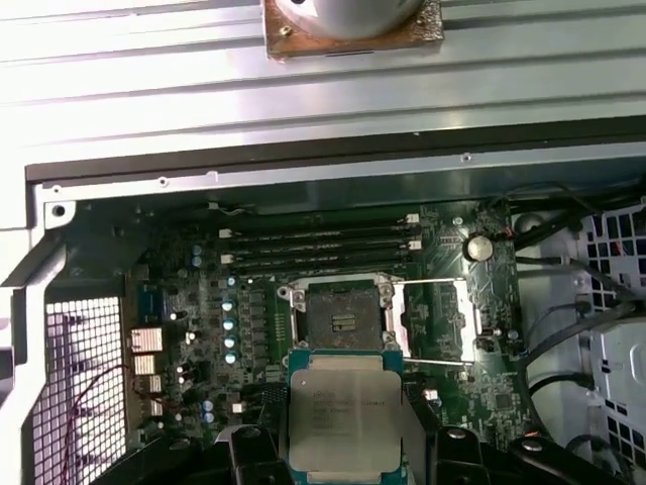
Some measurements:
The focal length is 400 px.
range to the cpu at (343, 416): 5.9 inches
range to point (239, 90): 14.2 inches
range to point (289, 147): 7.1 inches
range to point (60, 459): 8.4 inches
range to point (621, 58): 13.8 inches
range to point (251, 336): 12.6 inches
